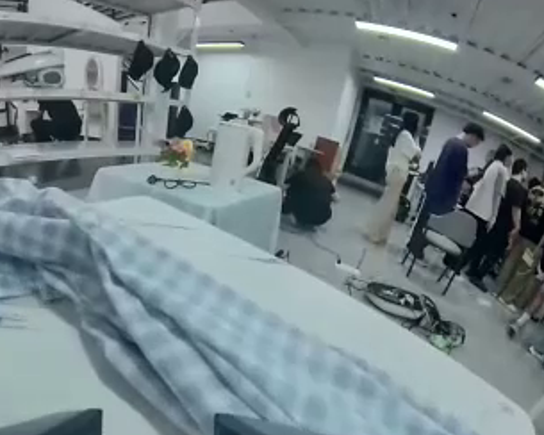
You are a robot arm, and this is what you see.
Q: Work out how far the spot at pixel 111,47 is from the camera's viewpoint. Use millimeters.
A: It's roughly 1770 mm from the lens.
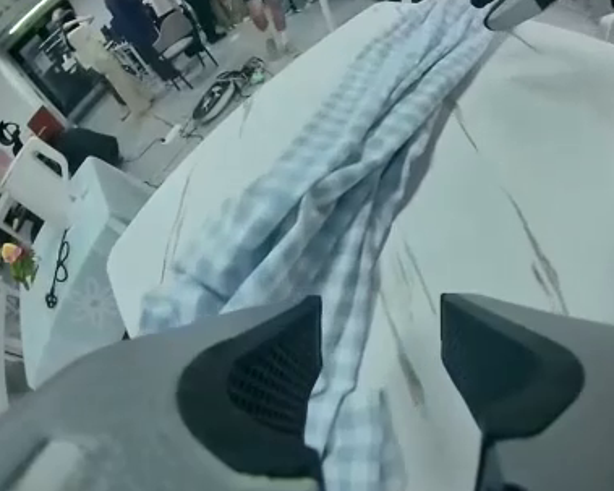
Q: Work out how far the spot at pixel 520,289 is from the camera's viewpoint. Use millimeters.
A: It's roughly 130 mm from the lens.
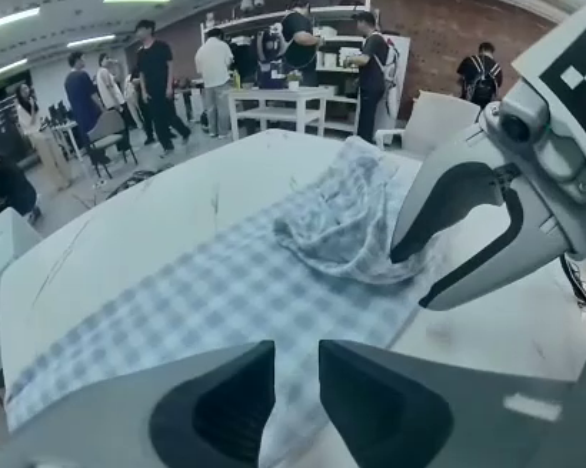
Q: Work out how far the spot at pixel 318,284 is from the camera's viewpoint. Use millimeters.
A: It's roughly 191 mm from the lens.
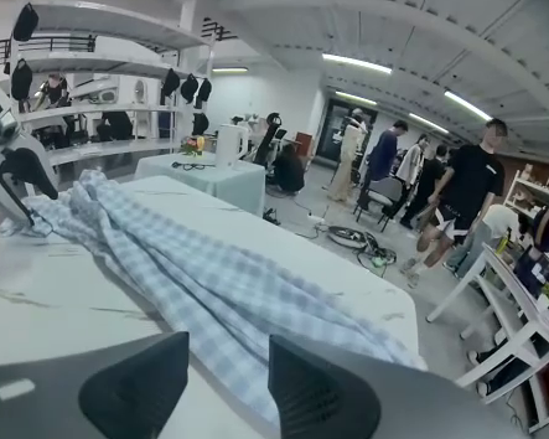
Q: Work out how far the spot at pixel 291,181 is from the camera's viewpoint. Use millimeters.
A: It's roughly 3163 mm from the lens.
